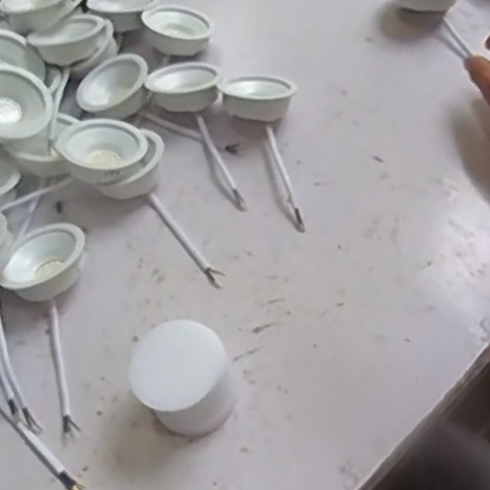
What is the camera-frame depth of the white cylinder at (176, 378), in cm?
47.9
